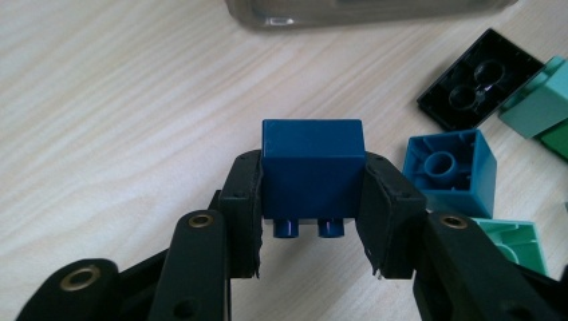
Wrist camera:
(1) To move the dark blue block @ (312, 149) onto the spot of the hollow blue brick @ (450, 163) by the shortest path, which way does it go in the image, left or right?
Solution: right
(2) To crop away whatever lies beyond the hollow blue brick @ (450, 163), on the side opposite the dark blue block @ (312, 149), which edge of the image would you trim, right or left?
Solution: right
